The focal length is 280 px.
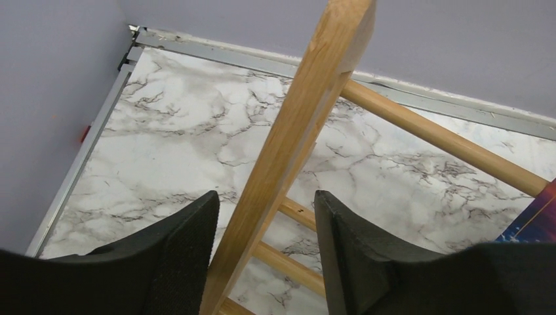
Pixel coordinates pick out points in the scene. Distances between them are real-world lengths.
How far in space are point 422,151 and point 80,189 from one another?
38.7 centimetres

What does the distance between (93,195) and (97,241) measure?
0.047 meters

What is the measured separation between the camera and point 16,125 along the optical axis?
25.9 centimetres

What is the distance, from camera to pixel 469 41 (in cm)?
30.7

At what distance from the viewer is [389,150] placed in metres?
0.341

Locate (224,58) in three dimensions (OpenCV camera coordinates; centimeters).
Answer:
(-7.4, -13.4, 37.1)

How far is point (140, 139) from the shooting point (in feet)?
1.041

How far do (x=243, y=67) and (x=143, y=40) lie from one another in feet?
0.470

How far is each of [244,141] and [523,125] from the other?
1.218 ft

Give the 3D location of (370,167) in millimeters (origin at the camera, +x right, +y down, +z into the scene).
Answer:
(105, 8, 331)

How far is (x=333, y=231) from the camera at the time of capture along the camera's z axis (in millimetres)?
88

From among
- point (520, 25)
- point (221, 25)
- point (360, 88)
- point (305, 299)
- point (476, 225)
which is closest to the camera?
point (305, 299)

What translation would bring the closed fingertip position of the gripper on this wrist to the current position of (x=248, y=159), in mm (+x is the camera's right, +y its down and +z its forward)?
(-29, -21, 171)

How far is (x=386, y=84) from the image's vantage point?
385mm

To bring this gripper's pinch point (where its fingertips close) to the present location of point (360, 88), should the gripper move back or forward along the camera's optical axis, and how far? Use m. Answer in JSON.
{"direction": "forward", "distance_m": 0.065}

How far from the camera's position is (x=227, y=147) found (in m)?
0.323

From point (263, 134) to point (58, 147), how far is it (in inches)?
8.96

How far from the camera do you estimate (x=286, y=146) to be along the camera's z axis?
91 mm

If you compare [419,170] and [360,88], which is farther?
[419,170]

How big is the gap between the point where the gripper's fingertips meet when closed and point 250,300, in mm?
167

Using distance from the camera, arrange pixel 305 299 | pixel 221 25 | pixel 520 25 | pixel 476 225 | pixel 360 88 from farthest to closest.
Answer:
1. pixel 221 25
2. pixel 476 225
3. pixel 520 25
4. pixel 360 88
5. pixel 305 299

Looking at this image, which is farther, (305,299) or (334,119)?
(334,119)

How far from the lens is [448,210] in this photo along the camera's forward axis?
0.320m

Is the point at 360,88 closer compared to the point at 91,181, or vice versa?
the point at 360,88

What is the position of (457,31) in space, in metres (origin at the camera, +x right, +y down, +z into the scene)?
(0.188, -0.138, 0.299)

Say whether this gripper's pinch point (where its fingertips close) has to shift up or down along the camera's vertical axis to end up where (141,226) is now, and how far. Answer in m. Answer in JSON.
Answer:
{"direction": "down", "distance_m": 0.047}

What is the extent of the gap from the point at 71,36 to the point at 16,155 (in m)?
0.134
